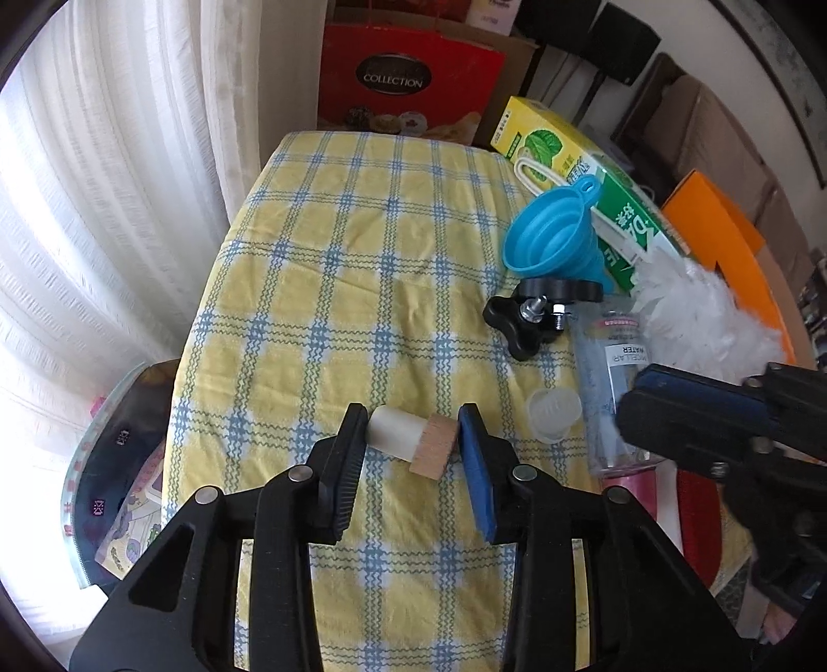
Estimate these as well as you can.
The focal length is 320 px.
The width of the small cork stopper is 12 millimeters.
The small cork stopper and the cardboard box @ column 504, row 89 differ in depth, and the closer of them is the small cork stopper.
